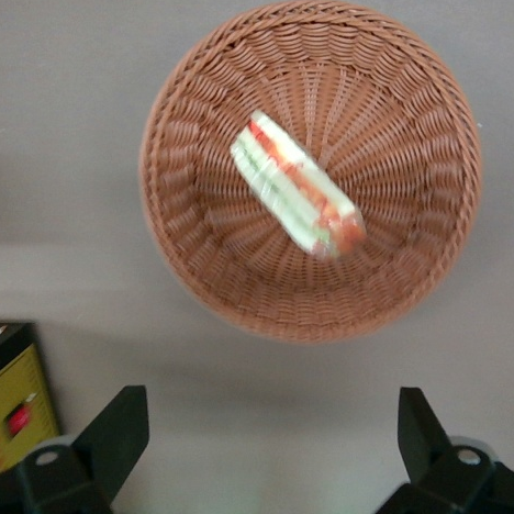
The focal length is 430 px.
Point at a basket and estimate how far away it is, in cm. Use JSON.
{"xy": [415, 119], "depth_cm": 38.5}
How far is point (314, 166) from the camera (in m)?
0.32
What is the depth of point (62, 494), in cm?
8.6
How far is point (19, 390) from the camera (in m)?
0.44
